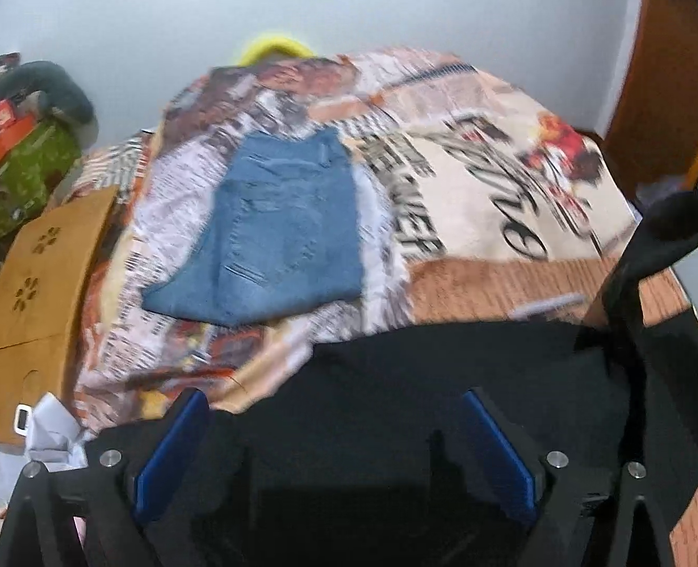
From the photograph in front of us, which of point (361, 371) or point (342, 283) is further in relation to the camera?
point (342, 283)

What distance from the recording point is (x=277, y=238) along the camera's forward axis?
358mm

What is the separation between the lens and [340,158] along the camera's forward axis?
0.405 meters

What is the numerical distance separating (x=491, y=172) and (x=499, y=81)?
0.331 meters

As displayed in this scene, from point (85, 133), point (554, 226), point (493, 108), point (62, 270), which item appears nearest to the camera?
point (554, 226)

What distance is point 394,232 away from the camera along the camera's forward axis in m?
0.307

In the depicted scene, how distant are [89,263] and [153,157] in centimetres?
22.4

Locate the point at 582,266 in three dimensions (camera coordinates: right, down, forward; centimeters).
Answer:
(28.3, -2.4, 31.4)

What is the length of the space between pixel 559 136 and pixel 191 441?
61.6cm

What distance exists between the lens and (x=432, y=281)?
0.286m

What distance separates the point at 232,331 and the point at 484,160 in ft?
1.206

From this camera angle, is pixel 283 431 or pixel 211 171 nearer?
pixel 283 431

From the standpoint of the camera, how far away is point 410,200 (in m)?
0.329

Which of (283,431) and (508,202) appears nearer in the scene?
(283,431)

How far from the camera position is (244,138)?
45.2cm

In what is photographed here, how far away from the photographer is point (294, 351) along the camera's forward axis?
10.78 inches

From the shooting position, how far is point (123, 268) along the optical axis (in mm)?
341

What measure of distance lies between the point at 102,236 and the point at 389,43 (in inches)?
52.90

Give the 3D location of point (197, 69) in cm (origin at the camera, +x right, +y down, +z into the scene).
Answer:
(-61.8, -91.1, 102.4)

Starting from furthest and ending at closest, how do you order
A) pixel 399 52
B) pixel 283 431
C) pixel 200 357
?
pixel 399 52, pixel 200 357, pixel 283 431

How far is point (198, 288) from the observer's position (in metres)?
0.321

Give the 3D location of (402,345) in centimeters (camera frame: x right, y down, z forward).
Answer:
(3.7, 4.3, 21.8)

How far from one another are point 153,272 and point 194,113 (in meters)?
0.344
